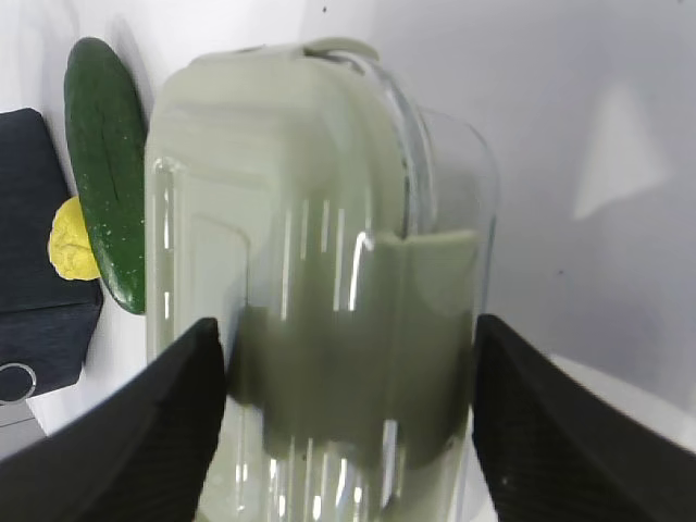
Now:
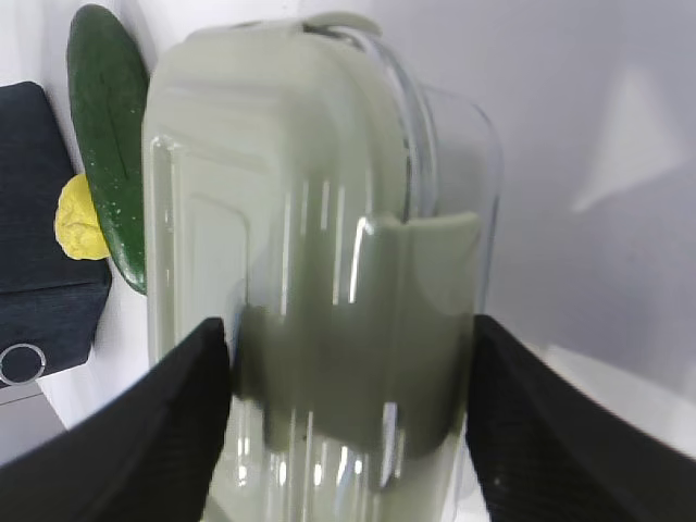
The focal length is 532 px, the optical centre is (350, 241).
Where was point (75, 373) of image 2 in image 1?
[66, 394]
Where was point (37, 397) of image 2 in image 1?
[29, 422]
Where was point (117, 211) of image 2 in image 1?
[108, 232]
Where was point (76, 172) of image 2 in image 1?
[70, 195]
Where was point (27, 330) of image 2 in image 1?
[19, 349]
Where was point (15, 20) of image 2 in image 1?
[17, 49]
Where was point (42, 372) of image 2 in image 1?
[33, 392]
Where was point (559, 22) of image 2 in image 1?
[500, 61]
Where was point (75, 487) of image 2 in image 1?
on the gripper
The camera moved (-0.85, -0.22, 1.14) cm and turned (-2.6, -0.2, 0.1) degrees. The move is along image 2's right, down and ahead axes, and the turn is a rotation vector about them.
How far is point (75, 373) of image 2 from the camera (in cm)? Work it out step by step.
Match in image 1: (66, 394)
Lens distortion: small
Without the rotation = (66, 394) rotated by (2.6, 0.2, -0.1) degrees = (72, 368)
Disparity in y = 368 − 373 = -5 px, too small to triangulate
Depth ≈ 54.2 cm
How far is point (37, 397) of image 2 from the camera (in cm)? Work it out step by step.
Match in image 1: (29, 422)
Lens distortion: small
Without the rotation = (29, 422) rotated by (2.6, 0.2, -0.1) degrees = (36, 396)
Disparity in x = 36 − 37 = -1 px, too small to triangulate
Depth ≈ 129.2 cm
